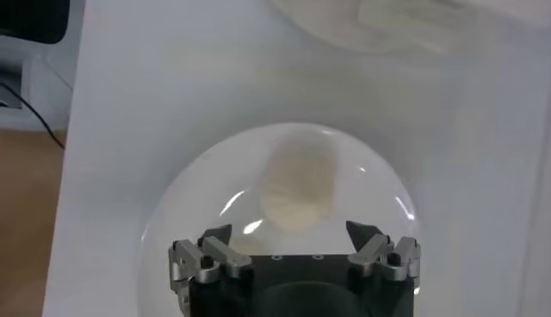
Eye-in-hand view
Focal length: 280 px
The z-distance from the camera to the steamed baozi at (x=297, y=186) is 31.7 centimeters.
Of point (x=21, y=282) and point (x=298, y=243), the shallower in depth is point (x=298, y=243).
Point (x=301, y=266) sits 15.3 centimeters from the camera.
